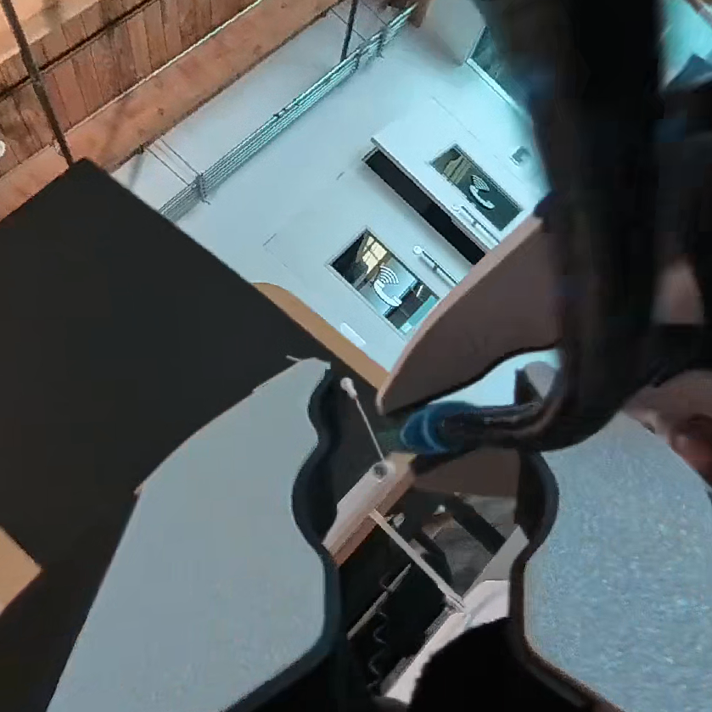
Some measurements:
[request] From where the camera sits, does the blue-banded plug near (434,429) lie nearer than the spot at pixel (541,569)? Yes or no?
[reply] No.
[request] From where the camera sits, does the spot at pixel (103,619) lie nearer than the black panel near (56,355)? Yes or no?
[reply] Yes.
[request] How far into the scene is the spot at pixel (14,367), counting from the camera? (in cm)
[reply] 63.2cm.
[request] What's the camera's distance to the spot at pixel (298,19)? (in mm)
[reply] 5172mm.
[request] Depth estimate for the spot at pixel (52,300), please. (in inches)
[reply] 26.1in.
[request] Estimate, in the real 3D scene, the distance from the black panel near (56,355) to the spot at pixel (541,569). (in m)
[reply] 0.624m.
